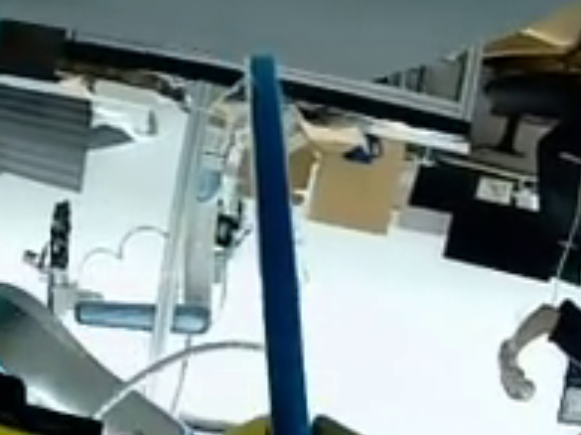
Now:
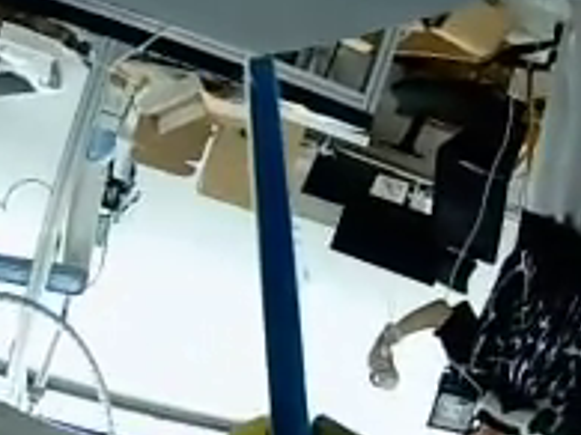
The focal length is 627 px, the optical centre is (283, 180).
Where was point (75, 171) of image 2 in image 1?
[187, 213]
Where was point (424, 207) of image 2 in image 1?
[531, 204]
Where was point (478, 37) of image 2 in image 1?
[560, 29]
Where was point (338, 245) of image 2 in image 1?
[450, 253]
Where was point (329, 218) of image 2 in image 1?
[438, 228]
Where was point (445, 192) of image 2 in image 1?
[550, 186]
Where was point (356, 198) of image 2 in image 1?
[462, 204]
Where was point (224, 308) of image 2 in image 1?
[346, 329]
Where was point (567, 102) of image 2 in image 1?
out of view
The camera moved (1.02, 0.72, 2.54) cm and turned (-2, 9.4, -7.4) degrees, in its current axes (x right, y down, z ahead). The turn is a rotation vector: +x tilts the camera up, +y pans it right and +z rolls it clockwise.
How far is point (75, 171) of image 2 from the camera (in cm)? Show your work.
In image 1: (187, 213)
Lens distortion: too large to triangulate
Depth ≈ 135.7 cm
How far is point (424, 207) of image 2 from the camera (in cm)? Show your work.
In image 1: (531, 204)
Lens distortion: too large to triangulate
Depth ≈ 313.7 cm
